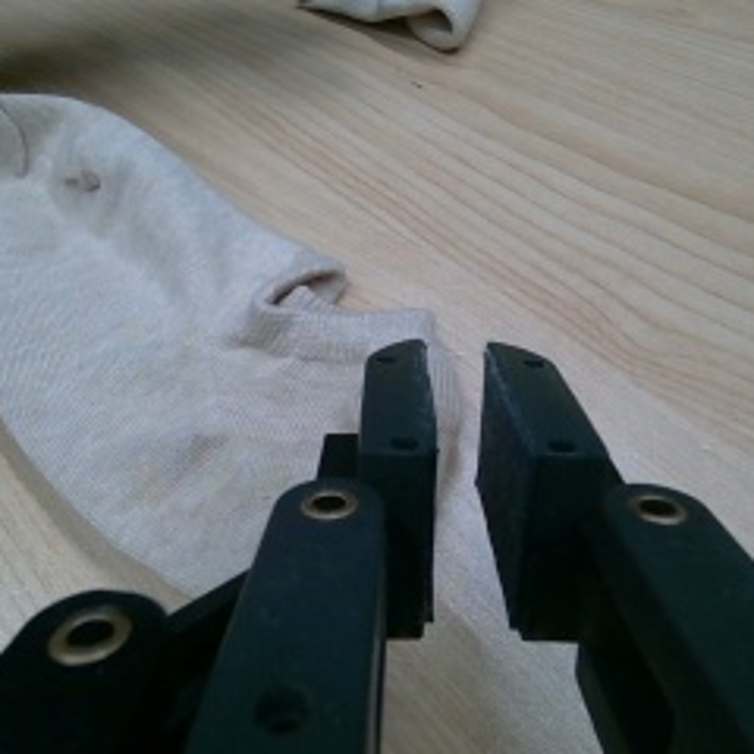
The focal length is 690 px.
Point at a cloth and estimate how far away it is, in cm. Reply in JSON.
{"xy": [161, 340], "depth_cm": 16.7}
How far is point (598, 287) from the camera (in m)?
0.174
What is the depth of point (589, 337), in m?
0.163
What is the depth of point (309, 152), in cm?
21.9
